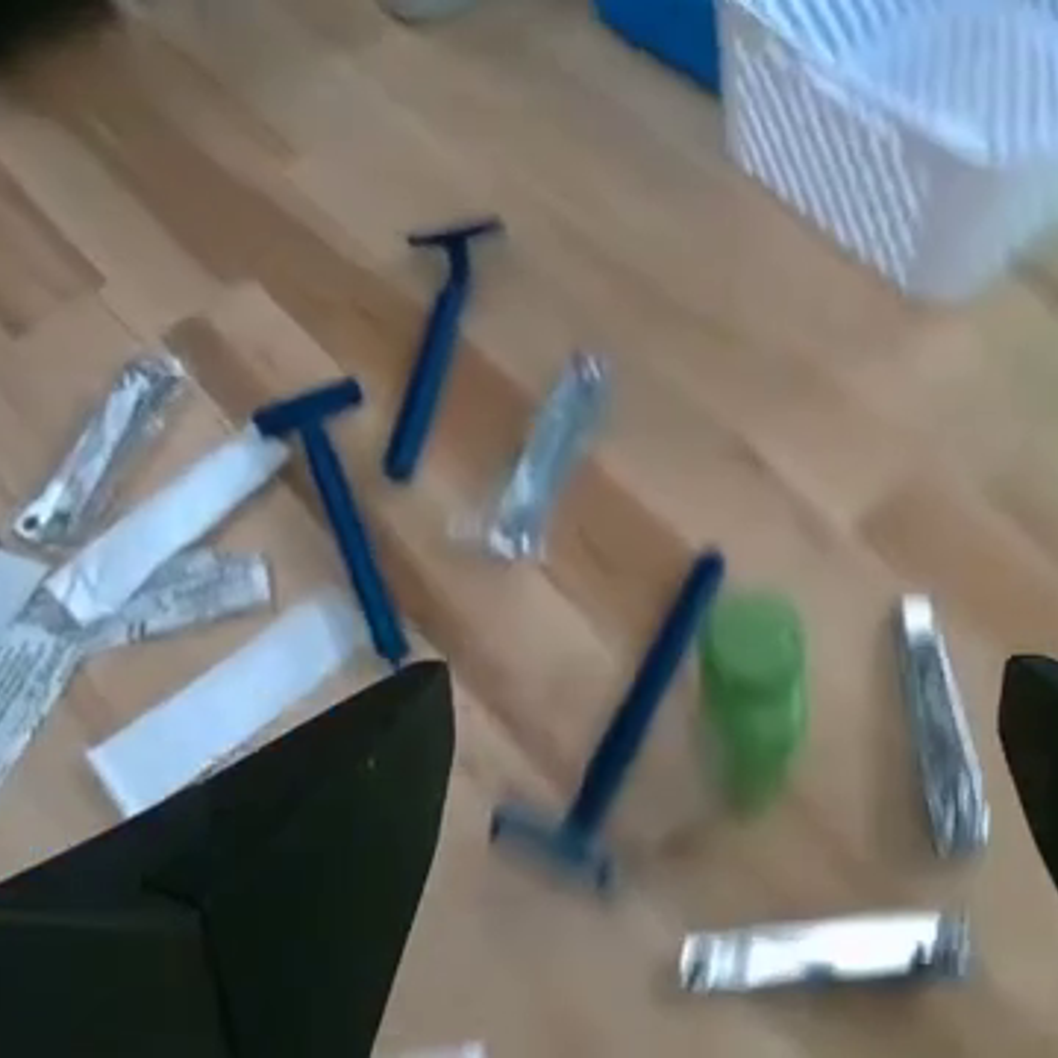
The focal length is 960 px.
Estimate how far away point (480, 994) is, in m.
0.266
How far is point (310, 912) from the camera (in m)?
0.071
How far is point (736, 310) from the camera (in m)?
0.377
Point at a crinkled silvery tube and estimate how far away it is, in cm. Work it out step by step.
Position in the image: (57, 518)
Opposite edges: (40, 544), (172, 360)
Apparent size = √((172 − 40)² + (544 − 360)²) = 226 px
Real size ≈ 8.3 cm
Depth = focal length × real size / apparent size = 960 × 8.3 / 226 = 35.3 cm
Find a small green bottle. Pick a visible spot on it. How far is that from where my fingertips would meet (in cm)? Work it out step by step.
Where the fingertips would meet: at (749, 694), depth ≈ 10.9 cm
Small green bottle: at (756, 700), depth ≈ 21.6 cm
Ahead = object depth − fingertip depth = 21.6 − 10.9 = 10.7 cm
Right of the fingertips ≈ 1.2 cm
Down from the fingertips ≈ 2.0 cm
Distance = √(ahead² + right² + down²) = √(10.7² + 1.2² + 2.0²) = 11.0 cm
